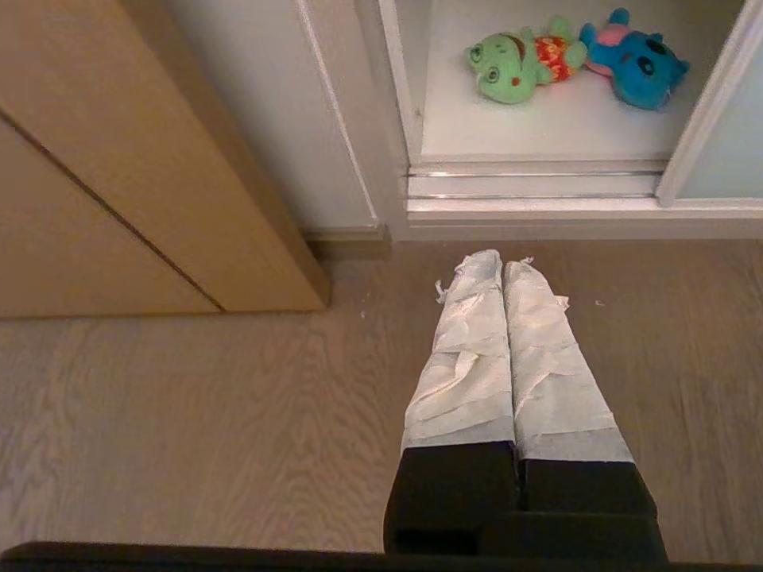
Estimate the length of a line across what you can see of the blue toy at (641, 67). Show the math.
Actual size ≈ 15.3 cm
Opposite edges: (603, 28), (669, 96)
Apparent size = √((669 − 603)² + (96 − 28)²) = 95 px
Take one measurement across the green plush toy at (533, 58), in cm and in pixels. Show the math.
Actual size ≈ 17.3 cm
Opposite edges: (477, 79), (580, 41)
Apparent size = √((580 − 477)² + (79 − 41)²) = 110 px
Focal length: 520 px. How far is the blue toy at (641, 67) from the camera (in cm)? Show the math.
Depth = focal length × actual size ÷ apparent size = 520 × 15.3 ÷ 95 = 83.7 cm
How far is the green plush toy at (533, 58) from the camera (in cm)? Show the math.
Depth = focal length × actual size ÷ apparent size = 520 × 17.3 ÷ 110 = 81.8 cm
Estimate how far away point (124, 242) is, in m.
0.60
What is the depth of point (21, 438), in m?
0.75
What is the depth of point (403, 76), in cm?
68.0
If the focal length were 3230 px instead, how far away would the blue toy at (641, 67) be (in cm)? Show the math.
Depth = focal length × actual size ÷ apparent size = 3230 × 15.3 ÷ 95 = 520.2 cm
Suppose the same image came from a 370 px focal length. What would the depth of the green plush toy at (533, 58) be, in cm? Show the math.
Depth = focal length × actual size ÷ apparent size = 370 × 17.3 ÷ 110 = 58.2 cm
